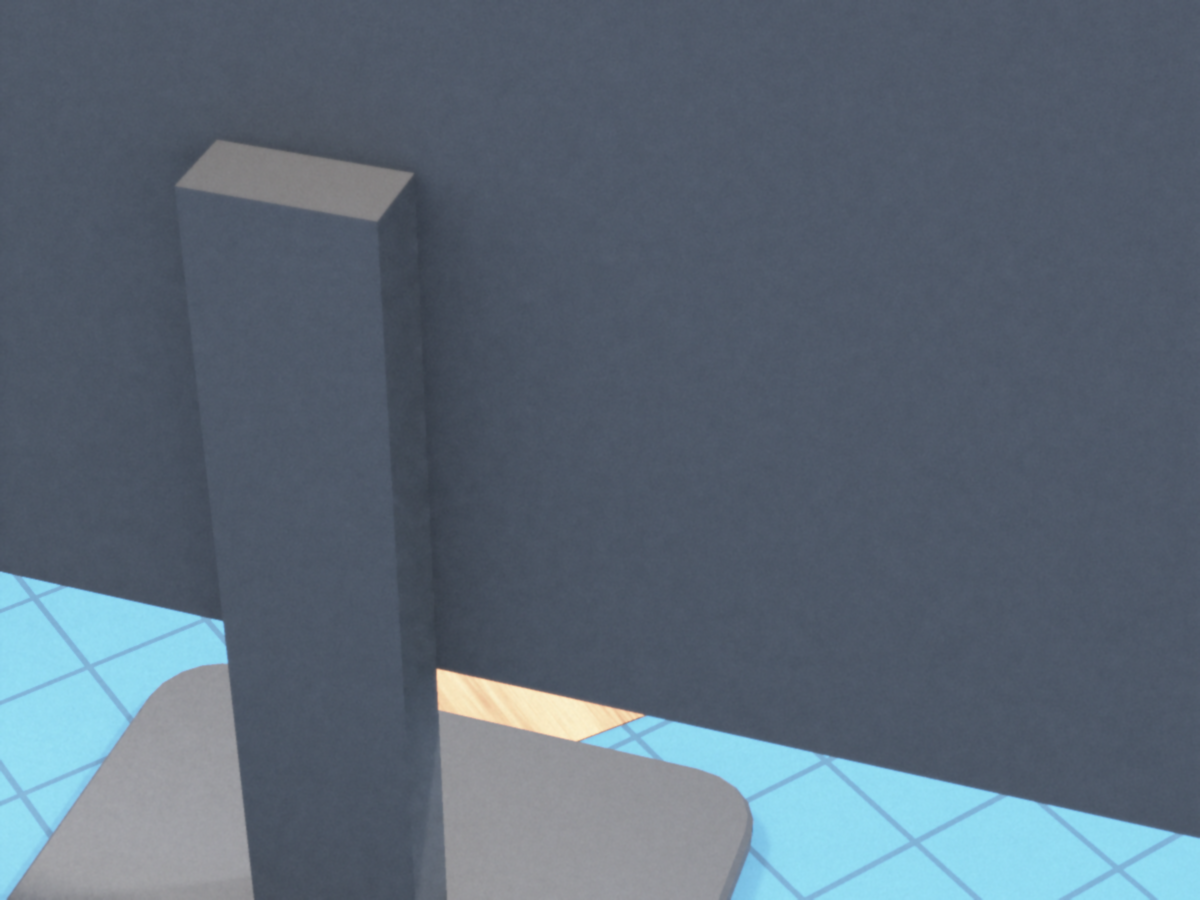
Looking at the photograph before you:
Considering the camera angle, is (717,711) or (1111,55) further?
(717,711)

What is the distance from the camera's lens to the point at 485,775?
2.765 feet

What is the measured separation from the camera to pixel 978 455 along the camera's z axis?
0.629 metres

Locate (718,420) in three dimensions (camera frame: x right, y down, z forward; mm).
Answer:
(31, -8, 649)

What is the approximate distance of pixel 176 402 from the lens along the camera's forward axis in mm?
706

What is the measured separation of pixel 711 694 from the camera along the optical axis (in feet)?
2.313

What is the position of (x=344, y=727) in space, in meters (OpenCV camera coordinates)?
(-0.074, 0.081, 0.721)

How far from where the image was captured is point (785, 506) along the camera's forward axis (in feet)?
2.159

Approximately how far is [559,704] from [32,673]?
0.629ft

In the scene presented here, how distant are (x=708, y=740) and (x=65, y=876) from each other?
0.225m

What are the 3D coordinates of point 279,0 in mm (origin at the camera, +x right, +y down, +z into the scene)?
(-80, -112, 617)

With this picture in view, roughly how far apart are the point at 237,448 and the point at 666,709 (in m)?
0.145

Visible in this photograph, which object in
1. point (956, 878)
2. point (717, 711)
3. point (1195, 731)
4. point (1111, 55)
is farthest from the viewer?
point (956, 878)

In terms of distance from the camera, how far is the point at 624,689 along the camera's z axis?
714 mm

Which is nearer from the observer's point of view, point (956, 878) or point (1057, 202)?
point (1057, 202)

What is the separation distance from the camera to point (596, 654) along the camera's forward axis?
27.95 inches

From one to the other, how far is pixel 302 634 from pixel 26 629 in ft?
0.818

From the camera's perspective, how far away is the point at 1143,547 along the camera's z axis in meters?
0.630

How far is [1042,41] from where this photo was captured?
560mm

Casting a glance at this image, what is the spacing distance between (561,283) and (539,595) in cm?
10.6

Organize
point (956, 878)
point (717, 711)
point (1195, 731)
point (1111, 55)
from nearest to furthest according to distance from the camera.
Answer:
point (1111, 55)
point (1195, 731)
point (717, 711)
point (956, 878)

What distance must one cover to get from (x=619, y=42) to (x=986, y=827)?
355 mm

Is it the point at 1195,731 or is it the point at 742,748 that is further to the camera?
the point at 742,748
